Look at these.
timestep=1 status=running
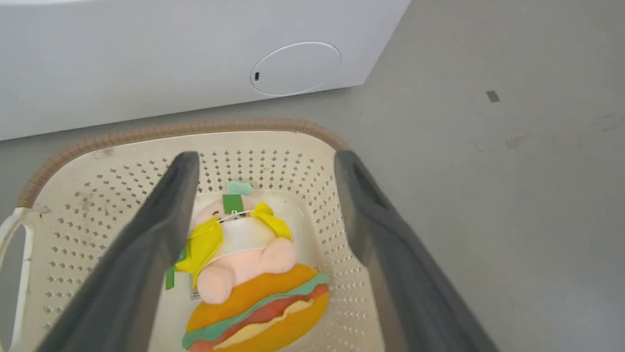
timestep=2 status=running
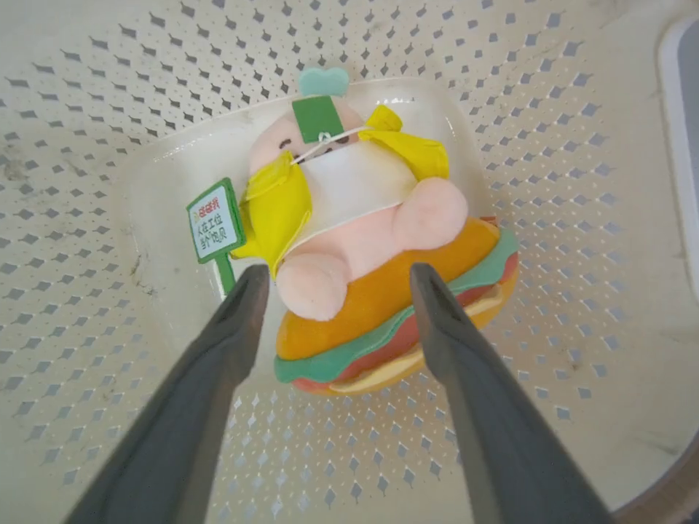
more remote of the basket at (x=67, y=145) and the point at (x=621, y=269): The basket at (x=67, y=145).
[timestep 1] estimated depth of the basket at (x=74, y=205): 31.6 centimetres.
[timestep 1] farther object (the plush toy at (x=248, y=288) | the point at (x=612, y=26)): The point at (x=612, y=26).
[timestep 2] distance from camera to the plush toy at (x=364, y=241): 17.3 centimetres.
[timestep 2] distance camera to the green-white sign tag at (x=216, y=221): 19.1 centimetres.
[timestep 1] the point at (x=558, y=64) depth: 60.6 centimetres.
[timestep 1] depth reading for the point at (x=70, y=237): 31.7 centimetres.
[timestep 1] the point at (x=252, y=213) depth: 36.9 centimetres.
